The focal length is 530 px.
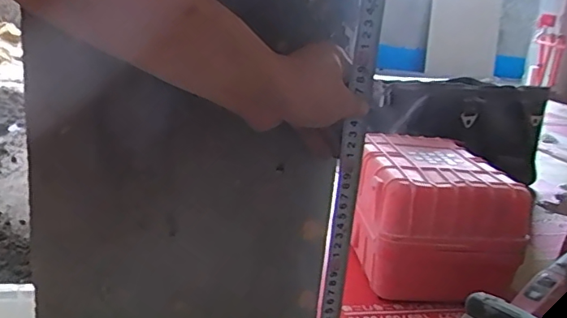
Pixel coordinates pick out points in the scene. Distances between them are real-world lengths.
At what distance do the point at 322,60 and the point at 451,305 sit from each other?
1.863 feet

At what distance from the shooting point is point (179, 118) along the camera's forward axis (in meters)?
0.468

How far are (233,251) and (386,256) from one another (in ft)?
1.217

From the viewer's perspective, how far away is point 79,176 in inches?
18.61

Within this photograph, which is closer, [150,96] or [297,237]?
[150,96]

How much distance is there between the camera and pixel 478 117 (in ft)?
4.140

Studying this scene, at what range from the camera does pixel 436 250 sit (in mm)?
806

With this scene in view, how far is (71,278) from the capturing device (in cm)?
49.7

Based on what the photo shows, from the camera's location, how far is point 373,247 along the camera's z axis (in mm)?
829

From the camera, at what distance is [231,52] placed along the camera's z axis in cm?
37.8

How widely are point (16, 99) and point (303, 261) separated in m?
2.309

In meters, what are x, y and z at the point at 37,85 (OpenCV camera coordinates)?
(-0.204, -0.061, 0.437)

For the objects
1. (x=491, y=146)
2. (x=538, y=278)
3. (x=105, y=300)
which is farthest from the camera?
(x=491, y=146)

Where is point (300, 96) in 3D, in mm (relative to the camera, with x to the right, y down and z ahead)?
(14, -48, 408)

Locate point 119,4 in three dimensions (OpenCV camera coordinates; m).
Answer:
(-0.104, -0.099, 0.336)

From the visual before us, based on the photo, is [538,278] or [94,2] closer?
[94,2]

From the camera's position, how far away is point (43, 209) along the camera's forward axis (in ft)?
1.569

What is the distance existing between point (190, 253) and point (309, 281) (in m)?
0.124

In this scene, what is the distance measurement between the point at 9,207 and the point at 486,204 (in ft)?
3.609

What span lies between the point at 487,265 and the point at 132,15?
26.67 inches

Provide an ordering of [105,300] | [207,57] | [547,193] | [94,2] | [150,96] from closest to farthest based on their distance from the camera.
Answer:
[94,2]
[207,57]
[150,96]
[105,300]
[547,193]

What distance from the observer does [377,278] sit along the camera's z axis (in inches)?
33.32

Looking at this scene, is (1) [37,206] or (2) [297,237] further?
(2) [297,237]
